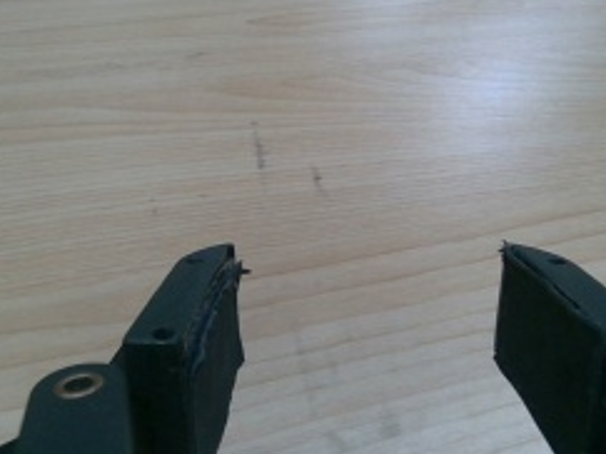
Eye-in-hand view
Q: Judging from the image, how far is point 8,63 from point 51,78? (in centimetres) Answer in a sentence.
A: My estimate is 2.5 centimetres.
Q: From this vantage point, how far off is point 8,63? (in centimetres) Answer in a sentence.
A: The depth is 26.1 centimetres.
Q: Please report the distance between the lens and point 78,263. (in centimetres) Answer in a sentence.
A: It's about 19.0 centimetres away.
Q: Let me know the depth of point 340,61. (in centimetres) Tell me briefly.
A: Close to 27.0 centimetres.
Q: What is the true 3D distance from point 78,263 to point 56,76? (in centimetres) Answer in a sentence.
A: My estimate is 11.2 centimetres.
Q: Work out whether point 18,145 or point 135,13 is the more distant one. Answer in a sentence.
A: Point 135,13 is the more distant one.
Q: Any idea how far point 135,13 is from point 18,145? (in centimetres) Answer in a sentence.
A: It comes to 10.6 centimetres.
